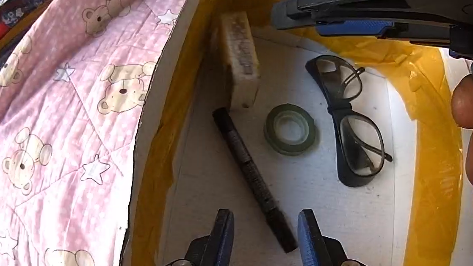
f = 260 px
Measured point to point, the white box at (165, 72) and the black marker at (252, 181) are 11.9 centimetres apart.
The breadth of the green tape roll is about 5.0 centimetres.
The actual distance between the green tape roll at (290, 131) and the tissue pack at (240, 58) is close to 8.2 centimetres.
